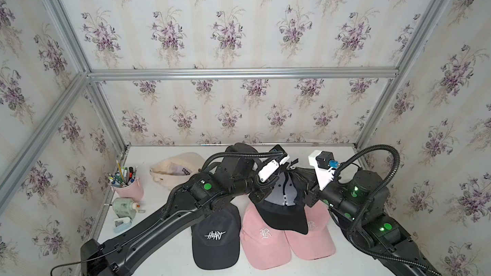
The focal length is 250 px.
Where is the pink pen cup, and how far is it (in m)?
(124, 181), 0.991 m
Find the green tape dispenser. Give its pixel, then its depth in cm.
(124, 207), 92.5 cm
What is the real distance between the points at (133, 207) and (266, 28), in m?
0.817
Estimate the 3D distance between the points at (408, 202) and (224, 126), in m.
0.833
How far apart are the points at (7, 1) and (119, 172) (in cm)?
57.2
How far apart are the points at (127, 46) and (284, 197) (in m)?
0.782
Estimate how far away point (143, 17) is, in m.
0.846
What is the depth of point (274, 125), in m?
1.216
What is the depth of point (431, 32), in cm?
84.5
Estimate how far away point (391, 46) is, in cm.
92.0
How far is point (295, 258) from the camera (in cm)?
88.4
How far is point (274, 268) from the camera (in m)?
0.825
